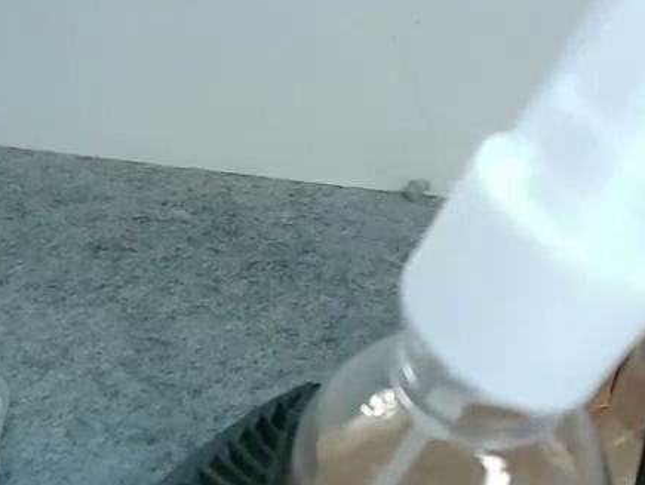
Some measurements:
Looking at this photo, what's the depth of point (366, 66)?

28.4 cm

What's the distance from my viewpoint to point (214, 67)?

29.5 cm

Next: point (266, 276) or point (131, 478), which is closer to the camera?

Point (131, 478)

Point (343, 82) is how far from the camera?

29.0 cm

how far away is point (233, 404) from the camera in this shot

20.3 cm

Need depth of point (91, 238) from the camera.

27.2 cm

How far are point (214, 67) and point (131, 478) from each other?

17.9 cm

